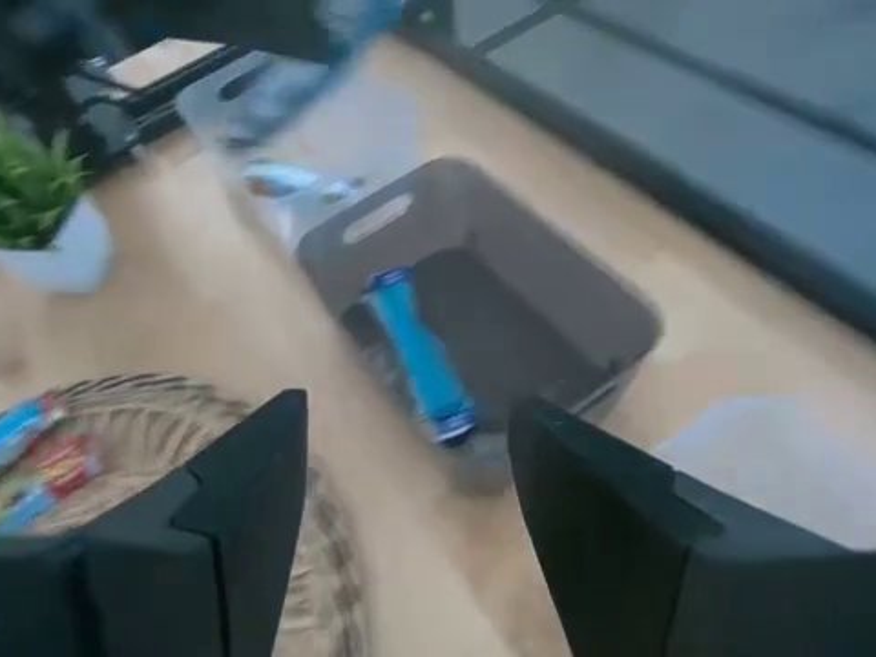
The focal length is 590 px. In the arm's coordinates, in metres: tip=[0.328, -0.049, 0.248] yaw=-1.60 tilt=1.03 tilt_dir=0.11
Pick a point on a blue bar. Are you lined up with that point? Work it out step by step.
Blue bar: at (417, 356)
Where the gripper would land if lowered straight down: (484, 654)
Gap right in the image ≈ -0.020 m
Gap up in the image ≈ 0.171 m
Image right, in the arm's axes = (cos(yaw), sin(yaw)) = (cos(-1.60), sin(-1.60)) = (-0.029, -1.000)
Image up, in the arm's axes = (-sin(yaw), cos(yaw)) = (1.000, -0.029)
Move = gap right · image right + gap up · image up = -0.020 · (-0.029, -1.000) + 0.171 · (1.000, -0.029) = (0.172, 0.015) m
Goal = tip + move = (0.328, -0.049) + (0.172, 0.015) = (0.500, -0.034) m
Length of the move = √(0.172² + 0.015²) = 0.173 m
Lined up (within 0.02 m)? 0.173 ≥ 0.02, so no
